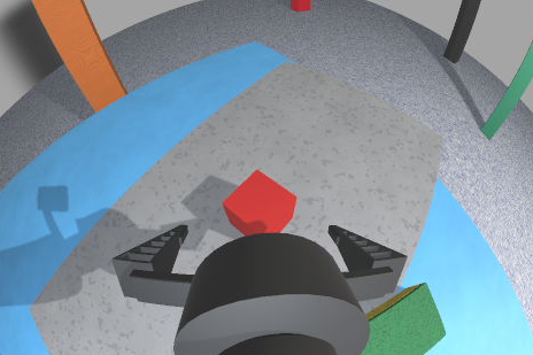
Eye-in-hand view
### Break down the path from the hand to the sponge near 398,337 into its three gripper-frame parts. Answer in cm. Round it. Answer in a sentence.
You'd move 13 centimetres to the right, 10 centimetres down and 4 centimetres back.

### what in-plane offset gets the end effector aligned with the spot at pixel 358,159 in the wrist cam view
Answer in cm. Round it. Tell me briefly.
15 centimetres to the right and 3 centimetres up, roughly.

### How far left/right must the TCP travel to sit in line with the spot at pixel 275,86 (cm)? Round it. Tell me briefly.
5 centimetres to the right.

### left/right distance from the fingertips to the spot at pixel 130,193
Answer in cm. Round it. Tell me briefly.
Best guess: 18 centimetres to the left.

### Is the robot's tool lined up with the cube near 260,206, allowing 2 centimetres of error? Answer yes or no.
Yes.

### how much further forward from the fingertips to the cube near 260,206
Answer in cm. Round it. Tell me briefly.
Approx. 6 centimetres.

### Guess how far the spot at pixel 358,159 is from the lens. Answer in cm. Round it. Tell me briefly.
Somewhere near 29 centimetres.

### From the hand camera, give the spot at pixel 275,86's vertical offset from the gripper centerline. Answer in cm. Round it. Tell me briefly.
Target offset 14 centimetres up.

